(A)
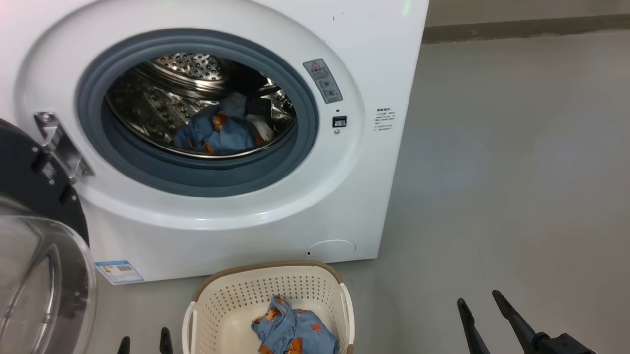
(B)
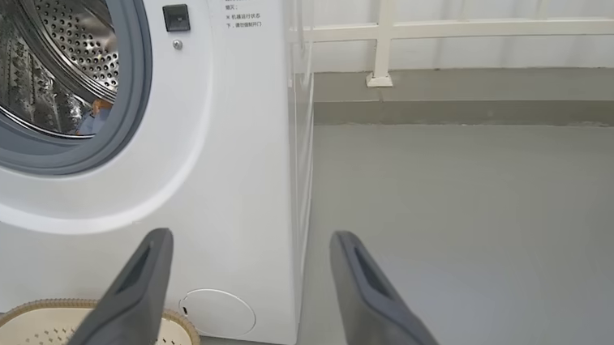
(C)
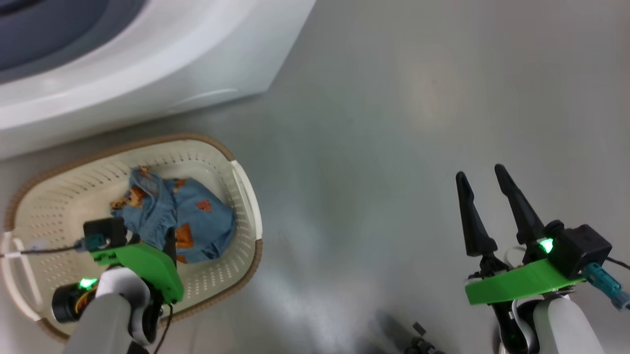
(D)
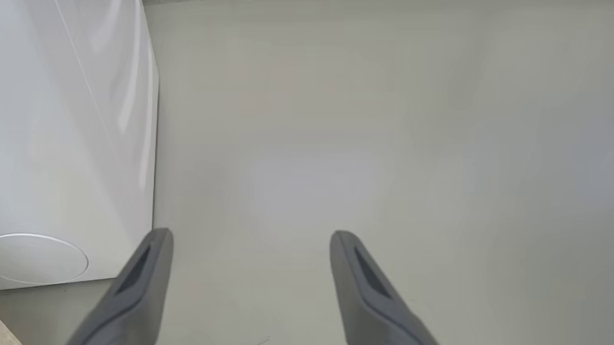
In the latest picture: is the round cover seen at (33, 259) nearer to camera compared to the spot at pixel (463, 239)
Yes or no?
yes
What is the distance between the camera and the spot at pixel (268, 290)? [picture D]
The range from the camera to the spot at pixel (268, 290) is 0.456 m.
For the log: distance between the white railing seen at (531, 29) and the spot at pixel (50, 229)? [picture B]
Between the white railing seen at (531, 29) and the spot at pixel (50, 229), the distance is 1.145 m.
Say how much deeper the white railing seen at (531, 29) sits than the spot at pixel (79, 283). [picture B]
Subtracting the depth of the spot at pixel (79, 283) from that of the white railing seen at (531, 29) gives 0.580 m.
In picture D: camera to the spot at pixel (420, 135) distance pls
The spot at pixel (420, 135) appears at a camera distance of 0.645 m.
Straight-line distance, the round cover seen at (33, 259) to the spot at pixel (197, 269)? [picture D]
The round cover seen at (33, 259) and the spot at pixel (197, 269) are 0.177 m apart.
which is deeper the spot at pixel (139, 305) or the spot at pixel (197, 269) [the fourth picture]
In terms of distance to the camera, between the spot at pixel (139, 305) and the spot at pixel (197, 269) the larger belongs to the spot at pixel (197, 269).
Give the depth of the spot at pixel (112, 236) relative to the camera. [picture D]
The z-distance from the camera to the spot at pixel (112, 236) is 0.362 m.
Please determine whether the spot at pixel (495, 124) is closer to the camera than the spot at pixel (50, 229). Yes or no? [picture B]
no
